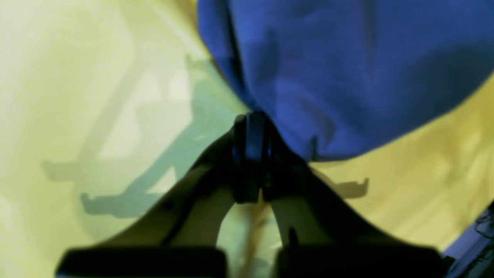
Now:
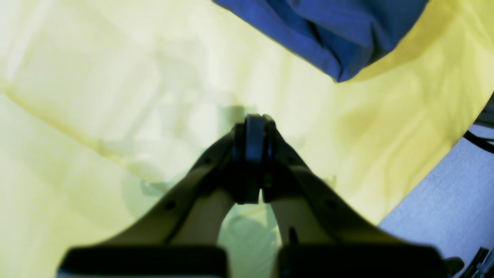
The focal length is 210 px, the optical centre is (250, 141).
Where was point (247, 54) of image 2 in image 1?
[182, 114]
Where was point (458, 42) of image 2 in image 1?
[481, 107]
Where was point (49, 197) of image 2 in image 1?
out of view
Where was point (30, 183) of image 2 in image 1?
out of view
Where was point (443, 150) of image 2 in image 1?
[437, 230]
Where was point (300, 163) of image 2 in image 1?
on the gripper
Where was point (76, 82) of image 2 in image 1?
out of view
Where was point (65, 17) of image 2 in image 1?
out of view
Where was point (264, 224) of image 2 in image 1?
out of view
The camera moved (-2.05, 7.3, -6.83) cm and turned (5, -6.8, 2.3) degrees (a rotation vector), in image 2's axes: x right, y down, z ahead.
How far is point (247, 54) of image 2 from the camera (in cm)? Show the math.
Same point in image 1: (182, 114)
Lens distortion: small
Without the rotation = (182, 114) rotated by (-5, 6.8, -2.3) degrees = (208, 135)
Shift in y = 135 - 54 = 81 px
Pixels from centre = 135 - 141 = -6 px
Depth = (focal length · move down - pixels from centre · move ahead) / shift = (210 · 7.3 - (-6) · (-6.83)) / 81 = (1533 - 40.98) / 81 = 1492.02 / 81 = 18.4 cm
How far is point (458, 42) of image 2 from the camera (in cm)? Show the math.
Same point in image 1: (481, 107)
Lens distortion: too large to triangulate
Estimated depth ≈ 19.0 cm
